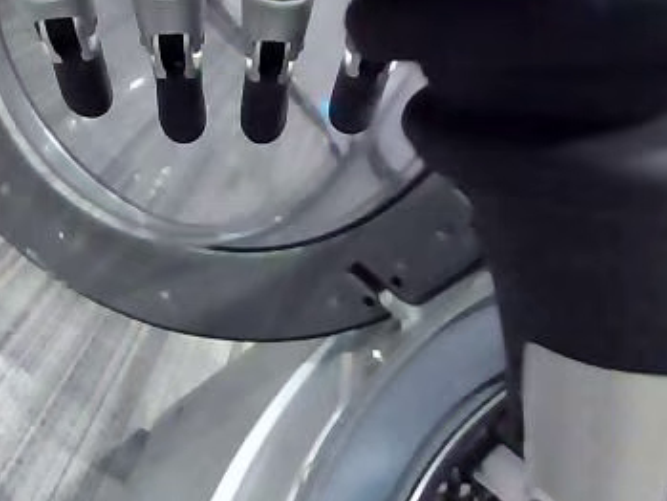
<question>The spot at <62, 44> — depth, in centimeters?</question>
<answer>Looks like 17.0cm.</answer>
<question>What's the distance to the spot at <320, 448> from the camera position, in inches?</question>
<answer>13.8in or so.</answer>
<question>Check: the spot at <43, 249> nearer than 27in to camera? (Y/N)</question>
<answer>Y</answer>
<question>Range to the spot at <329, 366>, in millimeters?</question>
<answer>The depth is 375mm.</answer>
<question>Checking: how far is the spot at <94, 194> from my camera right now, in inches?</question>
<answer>The camera is 14.2in from the spot at <94, 194>.</answer>
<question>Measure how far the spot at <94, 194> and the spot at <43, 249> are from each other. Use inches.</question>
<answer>2.2in or so.</answer>
